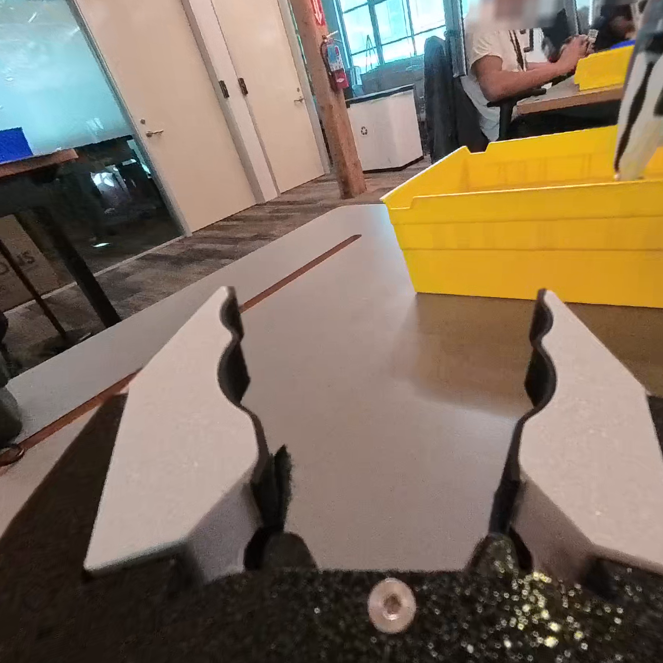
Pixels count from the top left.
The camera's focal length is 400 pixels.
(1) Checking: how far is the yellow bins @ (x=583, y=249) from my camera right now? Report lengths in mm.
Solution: 280 millimetres
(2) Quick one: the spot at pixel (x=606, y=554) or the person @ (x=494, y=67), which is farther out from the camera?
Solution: the person @ (x=494, y=67)
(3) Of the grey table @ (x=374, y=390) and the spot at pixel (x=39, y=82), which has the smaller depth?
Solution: the grey table @ (x=374, y=390)
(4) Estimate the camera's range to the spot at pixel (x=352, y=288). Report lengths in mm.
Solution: 471 millimetres
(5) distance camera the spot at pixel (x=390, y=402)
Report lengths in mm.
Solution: 284 millimetres
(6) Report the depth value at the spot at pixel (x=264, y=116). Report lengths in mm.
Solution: 4502 millimetres
